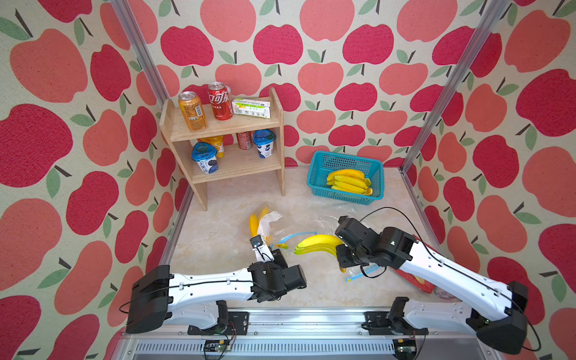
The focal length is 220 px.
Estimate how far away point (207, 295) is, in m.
0.464
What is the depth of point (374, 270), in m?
0.846
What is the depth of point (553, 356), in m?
0.566
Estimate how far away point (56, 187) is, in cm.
51.8
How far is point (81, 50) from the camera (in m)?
0.574
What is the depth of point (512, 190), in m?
0.659
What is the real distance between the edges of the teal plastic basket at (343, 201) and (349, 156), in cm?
26.0
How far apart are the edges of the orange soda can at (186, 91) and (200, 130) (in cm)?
12.4
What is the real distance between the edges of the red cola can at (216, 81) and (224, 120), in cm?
12.6
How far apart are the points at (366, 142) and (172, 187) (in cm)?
99.3
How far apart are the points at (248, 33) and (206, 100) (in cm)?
30.4
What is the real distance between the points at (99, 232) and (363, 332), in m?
0.885
